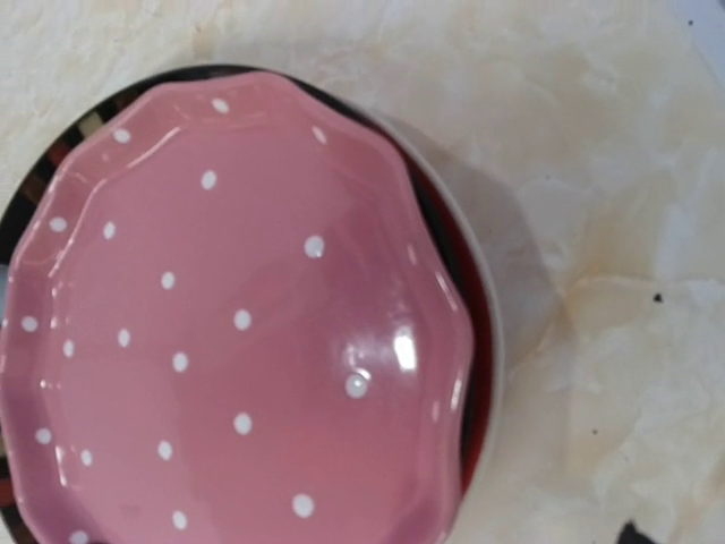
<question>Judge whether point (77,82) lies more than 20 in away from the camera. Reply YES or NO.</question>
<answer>NO.</answer>
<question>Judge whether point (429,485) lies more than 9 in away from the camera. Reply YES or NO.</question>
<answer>NO.</answer>
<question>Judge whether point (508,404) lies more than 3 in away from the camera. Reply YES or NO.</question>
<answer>YES.</answer>
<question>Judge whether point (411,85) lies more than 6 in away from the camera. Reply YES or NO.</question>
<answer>YES.</answer>
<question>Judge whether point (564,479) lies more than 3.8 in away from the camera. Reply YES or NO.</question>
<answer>YES.</answer>
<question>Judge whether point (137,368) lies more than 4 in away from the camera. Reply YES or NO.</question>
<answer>YES.</answer>
